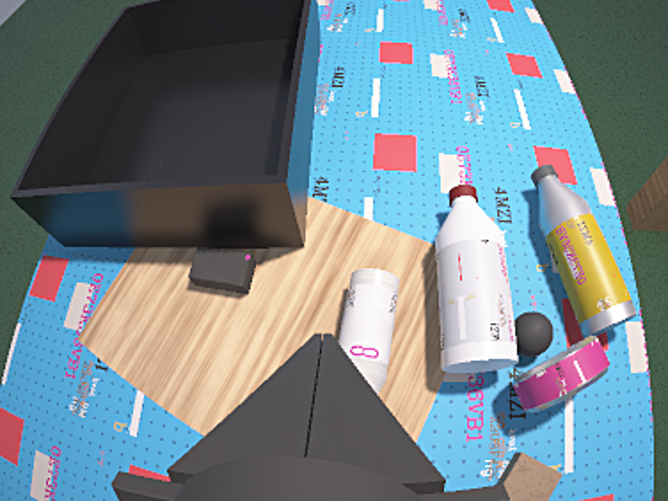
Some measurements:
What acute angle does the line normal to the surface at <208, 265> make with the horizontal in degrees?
90°
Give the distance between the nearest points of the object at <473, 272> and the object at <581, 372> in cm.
1.0 centimeters
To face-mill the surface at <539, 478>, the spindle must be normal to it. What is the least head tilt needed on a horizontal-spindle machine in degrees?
90°
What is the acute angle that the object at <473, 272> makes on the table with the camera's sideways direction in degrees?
87°
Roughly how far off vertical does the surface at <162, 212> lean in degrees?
0°
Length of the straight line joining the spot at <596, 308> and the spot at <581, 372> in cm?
8.6 centimeters
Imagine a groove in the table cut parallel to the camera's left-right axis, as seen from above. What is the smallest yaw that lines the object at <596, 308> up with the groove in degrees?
80°
